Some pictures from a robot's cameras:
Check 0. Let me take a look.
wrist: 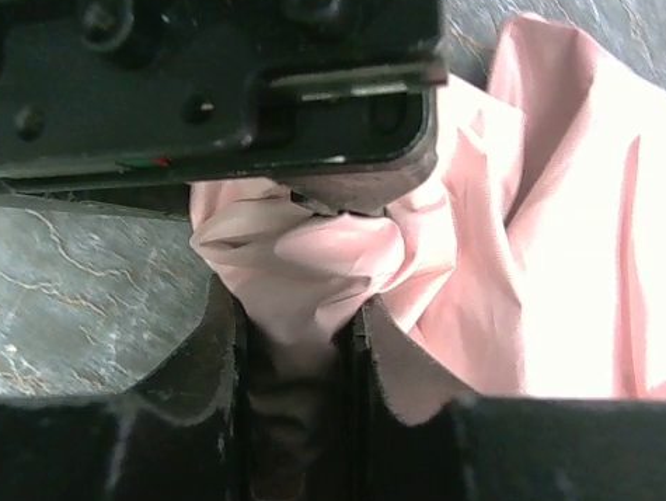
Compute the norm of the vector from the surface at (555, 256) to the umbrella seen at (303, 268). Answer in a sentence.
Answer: The surface at (555, 256) and the umbrella seen at (303, 268) sit about 7.2 centimeters from each other.
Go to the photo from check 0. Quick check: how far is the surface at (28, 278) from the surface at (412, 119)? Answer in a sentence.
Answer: The surface at (412, 119) lies at a distance from the surface at (28, 278) of about 11.6 centimeters.
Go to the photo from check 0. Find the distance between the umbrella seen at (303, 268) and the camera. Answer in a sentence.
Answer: The z-distance from the camera to the umbrella seen at (303, 268) is 11.6 centimeters.
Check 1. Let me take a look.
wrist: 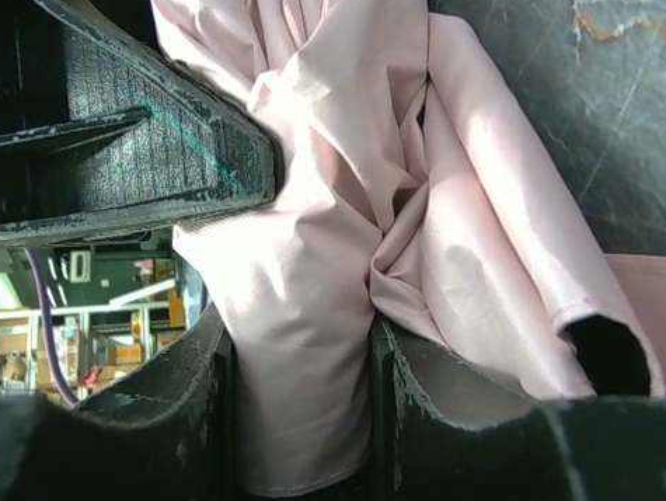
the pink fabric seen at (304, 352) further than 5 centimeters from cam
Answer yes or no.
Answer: yes
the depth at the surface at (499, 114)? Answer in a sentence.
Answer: In this image, the depth of the surface at (499, 114) is roughly 9.7 centimeters.
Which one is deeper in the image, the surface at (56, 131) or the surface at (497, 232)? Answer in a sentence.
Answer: Ranking the surface at (497, 232) and the surface at (56, 131) by depth, the farther comes out as the surface at (56, 131).
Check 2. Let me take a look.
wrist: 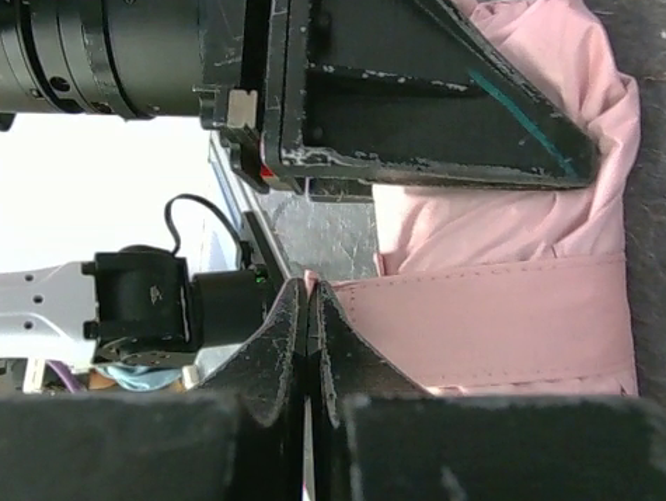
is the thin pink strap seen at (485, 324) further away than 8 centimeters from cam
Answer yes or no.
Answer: yes
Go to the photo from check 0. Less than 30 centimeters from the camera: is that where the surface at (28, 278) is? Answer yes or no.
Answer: yes
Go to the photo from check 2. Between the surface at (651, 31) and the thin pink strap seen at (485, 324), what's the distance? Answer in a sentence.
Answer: From the surface at (651, 31) to the thin pink strap seen at (485, 324) it is 9.0 centimeters.
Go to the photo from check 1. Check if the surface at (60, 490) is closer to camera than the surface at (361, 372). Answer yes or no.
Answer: yes
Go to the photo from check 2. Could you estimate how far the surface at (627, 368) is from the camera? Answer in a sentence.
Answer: The distance between the lens and the surface at (627, 368) is 15.1 centimeters.
